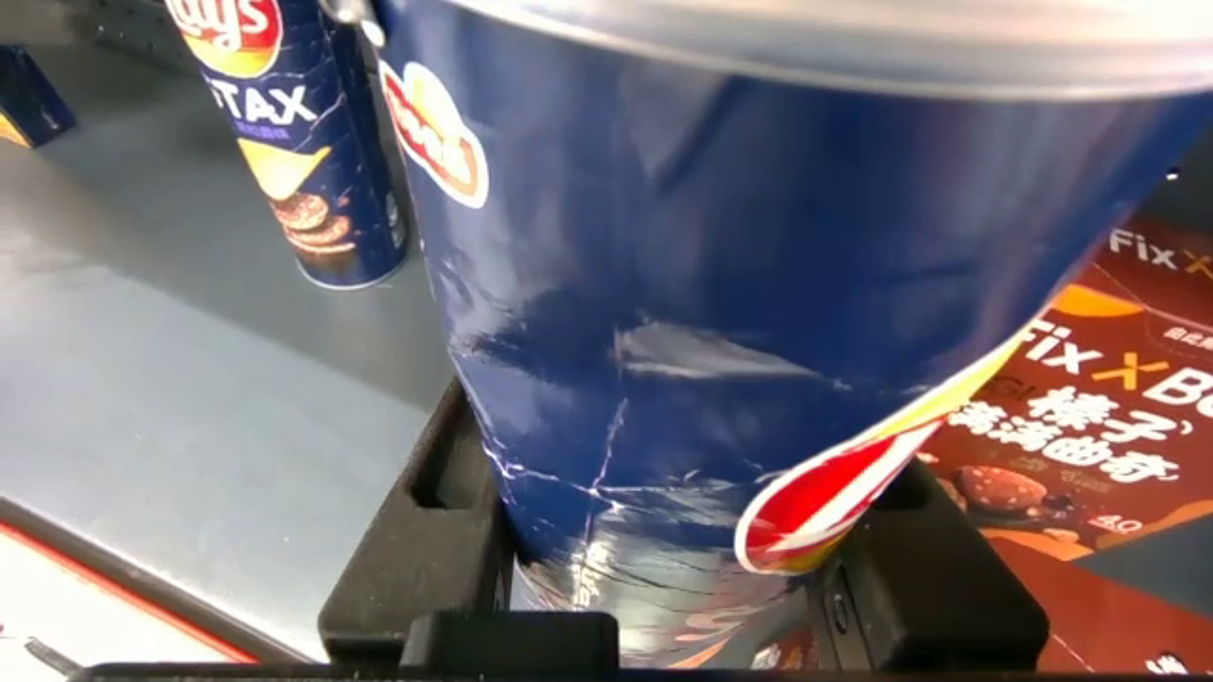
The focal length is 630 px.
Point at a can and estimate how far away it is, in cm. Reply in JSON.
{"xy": [279, 63], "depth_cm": 25.4}
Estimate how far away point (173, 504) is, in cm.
28.3
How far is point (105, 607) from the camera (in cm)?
26.3
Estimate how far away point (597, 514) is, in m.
0.073
